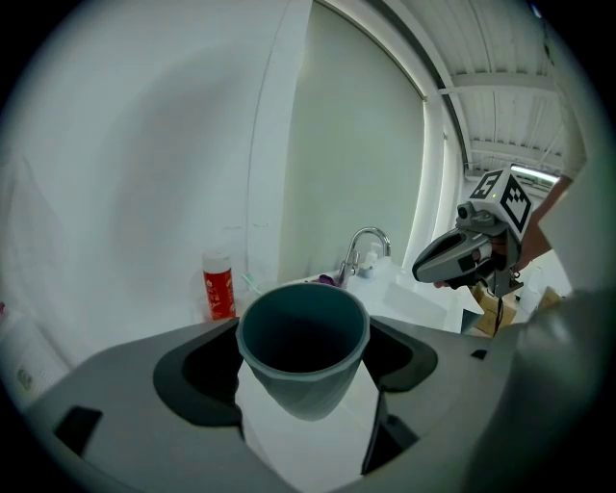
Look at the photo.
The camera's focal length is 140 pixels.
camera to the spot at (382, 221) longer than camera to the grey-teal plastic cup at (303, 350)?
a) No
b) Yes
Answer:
b
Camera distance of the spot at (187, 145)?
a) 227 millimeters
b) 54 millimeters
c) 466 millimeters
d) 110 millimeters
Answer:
a
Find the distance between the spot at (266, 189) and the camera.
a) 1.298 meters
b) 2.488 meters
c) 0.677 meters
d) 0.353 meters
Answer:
d
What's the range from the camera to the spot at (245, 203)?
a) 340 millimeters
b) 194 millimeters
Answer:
a
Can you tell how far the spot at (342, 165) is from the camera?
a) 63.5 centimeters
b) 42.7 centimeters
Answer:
a
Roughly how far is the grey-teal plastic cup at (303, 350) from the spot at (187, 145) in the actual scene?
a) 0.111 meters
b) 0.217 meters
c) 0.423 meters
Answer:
c
